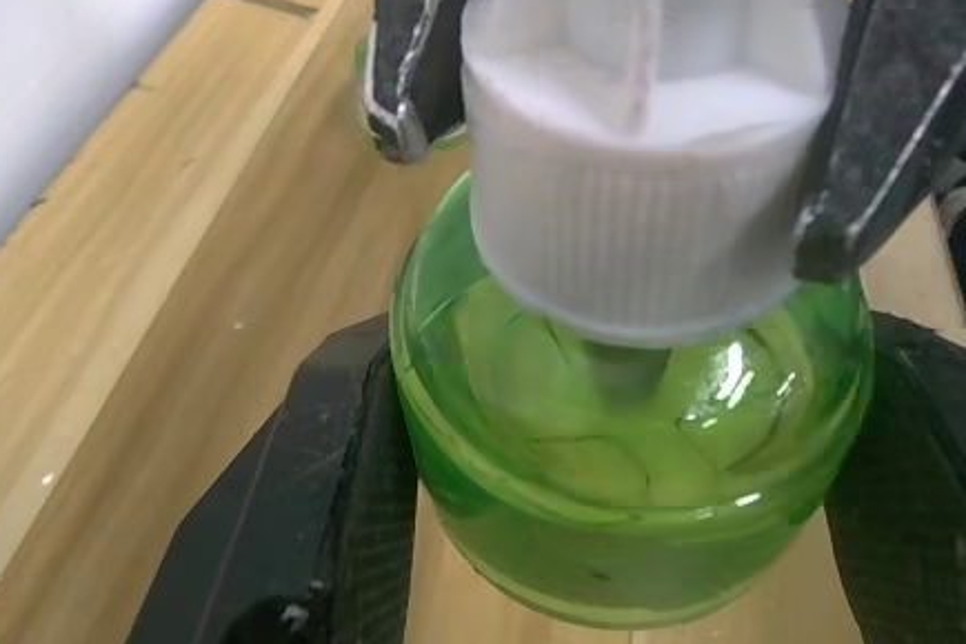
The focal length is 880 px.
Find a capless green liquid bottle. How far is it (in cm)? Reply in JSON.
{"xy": [620, 485], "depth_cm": 6.9}
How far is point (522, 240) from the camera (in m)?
0.061
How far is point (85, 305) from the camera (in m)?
0.233
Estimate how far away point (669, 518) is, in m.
0.068
